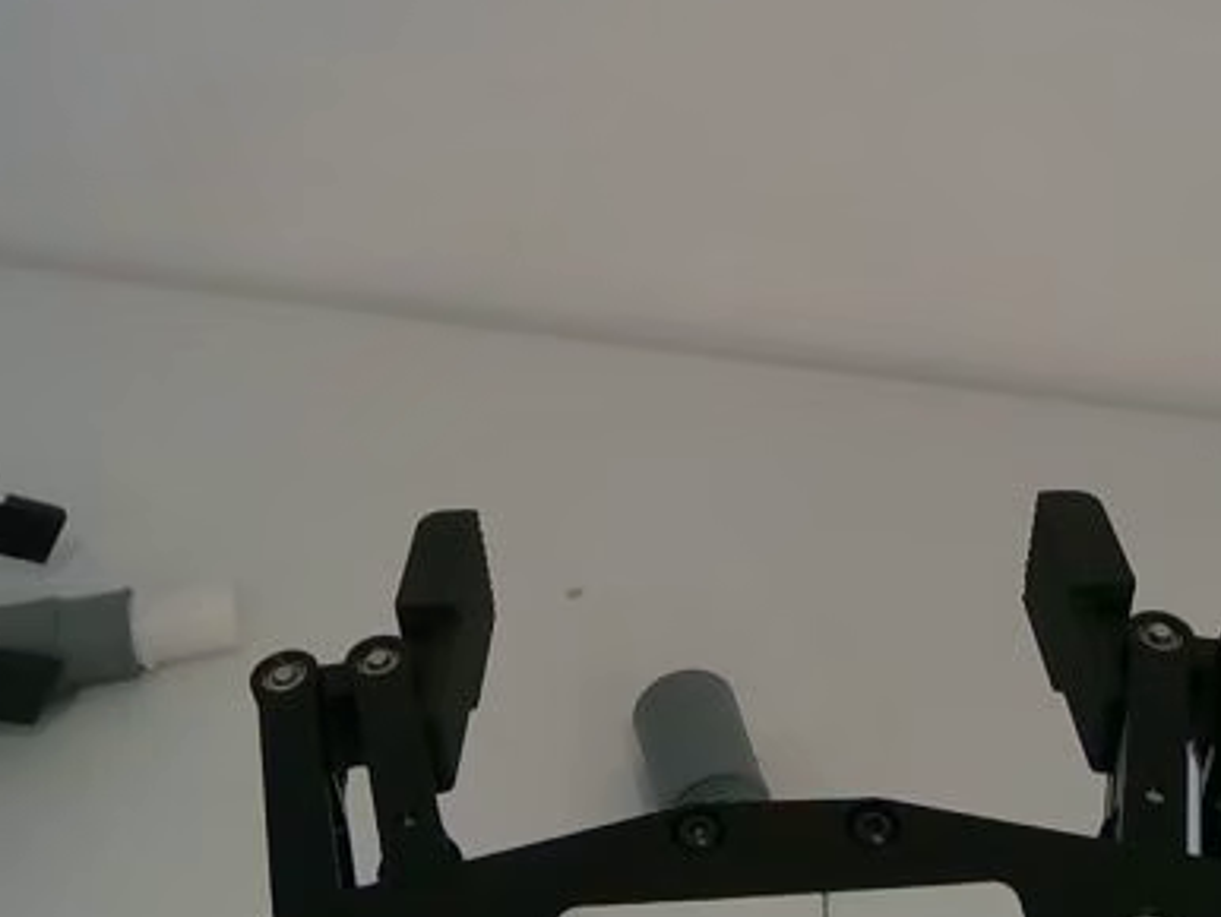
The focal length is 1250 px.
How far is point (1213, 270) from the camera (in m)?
0.440
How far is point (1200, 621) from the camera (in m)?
0.378
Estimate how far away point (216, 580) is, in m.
0.372
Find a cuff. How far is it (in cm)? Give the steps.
Position in the image: (703, 741)
Endpoints: (638, 745), (748, 733)
Span in pixels = √((748 - 638)² + (745 - 733)²) = 111 px
Physical span ≈ 2.7 cm
Distance from the camera = focal length × physical span / span in pixels = 1250 × 2.7 / 111 = 30.4 cm
